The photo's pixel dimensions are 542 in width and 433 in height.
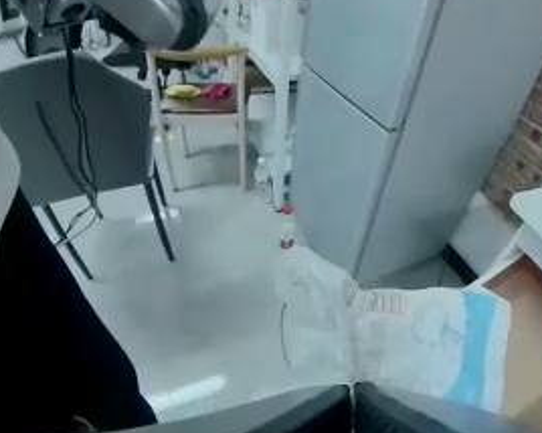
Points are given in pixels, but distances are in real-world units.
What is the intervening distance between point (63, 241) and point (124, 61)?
56.33 inches

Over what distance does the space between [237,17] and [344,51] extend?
131.3 centimetres

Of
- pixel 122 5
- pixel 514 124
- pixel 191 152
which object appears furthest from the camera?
pixel 191 152

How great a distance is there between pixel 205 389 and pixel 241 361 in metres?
0.150

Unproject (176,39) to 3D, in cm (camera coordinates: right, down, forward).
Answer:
(-5.1, -8.9, 14.9)

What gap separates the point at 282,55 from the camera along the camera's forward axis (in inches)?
41.45

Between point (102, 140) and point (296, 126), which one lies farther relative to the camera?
point (296, 126)

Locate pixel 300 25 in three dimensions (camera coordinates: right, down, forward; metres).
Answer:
(0.083, -0.731, 1.082)

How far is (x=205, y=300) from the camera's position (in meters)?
1.163

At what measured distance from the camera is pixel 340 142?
89.4 cm

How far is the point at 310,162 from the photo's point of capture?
3.772 feet

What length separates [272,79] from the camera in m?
1.189

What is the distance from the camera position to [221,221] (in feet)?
4.827

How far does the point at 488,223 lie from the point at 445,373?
4.015 ft

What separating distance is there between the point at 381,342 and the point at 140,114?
87.8cm

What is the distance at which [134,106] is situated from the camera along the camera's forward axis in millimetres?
794

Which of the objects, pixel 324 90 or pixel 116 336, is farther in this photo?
pixel 116 336

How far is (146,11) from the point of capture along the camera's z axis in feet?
0.452

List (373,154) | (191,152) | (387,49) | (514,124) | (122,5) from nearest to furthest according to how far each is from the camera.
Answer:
(122,5)
(387,49)
(373,154)
(514,124)
(191,152)

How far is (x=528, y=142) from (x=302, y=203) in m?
0.939

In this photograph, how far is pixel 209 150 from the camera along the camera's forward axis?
1.910 metres

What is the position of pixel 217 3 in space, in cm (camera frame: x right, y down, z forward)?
(-3.6, -12.1, 16.1)

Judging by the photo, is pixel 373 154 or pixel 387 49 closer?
pixel 387 49
